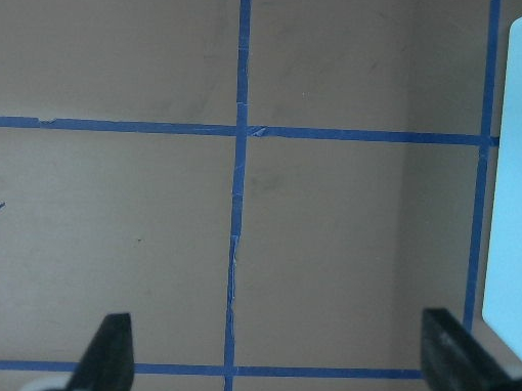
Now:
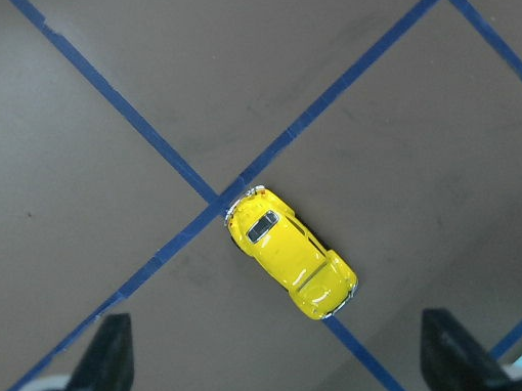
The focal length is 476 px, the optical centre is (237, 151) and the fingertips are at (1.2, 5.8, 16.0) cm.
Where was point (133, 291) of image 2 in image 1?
[240, 227]
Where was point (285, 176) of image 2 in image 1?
[264, 76]
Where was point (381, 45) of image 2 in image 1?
out of view
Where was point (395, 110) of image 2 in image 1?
out of view
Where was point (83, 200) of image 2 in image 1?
[160, 202]
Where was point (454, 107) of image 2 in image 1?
out of view
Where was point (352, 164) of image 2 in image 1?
[297, 31]
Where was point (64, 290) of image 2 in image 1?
[200, 264]
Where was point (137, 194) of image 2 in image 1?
[189, 170]
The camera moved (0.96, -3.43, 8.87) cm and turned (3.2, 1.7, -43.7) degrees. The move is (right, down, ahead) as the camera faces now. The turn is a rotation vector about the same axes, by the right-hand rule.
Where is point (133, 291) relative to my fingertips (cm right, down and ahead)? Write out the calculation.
Match in image 1: (240, 227)
Lens distortion: small
With the camera's turn undone = (240, 227) rotated by (-3.2, -1.7, 43.7) degrees = (163, 228)
Shift in y = 228 − 291 = -63 px
Pixels from centre = 228 − 151 = 77 px
Depth = (focal length × move down − pixels from centre × move ahead) ÷ shift = (476 × (-3.43) − 77 × 8.87) ÷ (-63) = (-1632.68 − 682.99) ÷ (-63) = -2315.67 ÷ (-63) = 36.8 cm
Right of the camera = (x − centre x) × depth ÷ focal length = (133 − 237) × 36.8 ÷ 476 = -8.0 cm
Down from the camera = (y − centre y) × depth ÷ focal length = (291 − 151) × 36.8 ÷ 476 = 10.8 cm
From the fingertips = (right, down, depth) − fingertips = (-8.0, 10.8, 36.8) − (1.2, 5.8, 16.0) = (-9.2, 5.0, 20.8) cm
If I closed now, would that point be between the fingertips? no
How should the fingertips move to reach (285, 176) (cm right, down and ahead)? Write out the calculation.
Match in image 1: (264, 76)
Lens distortion: small
With the camera's turn undone = (264, 76) rotated by (-3.2, -1.7, 43.7) degrees = (285, 135)
Shift in y = 135 − 176 = -41 px
Pixels from centre = 135 − 151 = -16 px
Depth = (focal length × move down − pixels from centre × move ahead) ÷ shift = (476 × (-3.43) − (-16) × 8.87) ÷ (-41) = (-1632.68 − (-141.92)) ÷ (-41) = -1490.76 ÷ (-41) = 36.4 cm
Right of the camera = (x − centre x) × depth ÷ focal length = (285 − 237) × 36.4 ÷ 476 = 3.7 cm
Down from the camera = (y − centre y) × depth ÷ focal length = (176 − 151) × 36.4 ÷ 476 = 1.9 cm
From the fingertips = (right, down, depth) − fingertips = (3.7, 1.9, 36.4) − (1.2, 5.8, 16.0) = (2.5, -3.9, 20.4) cm
If I closed now, would that point be between the fingertips? no
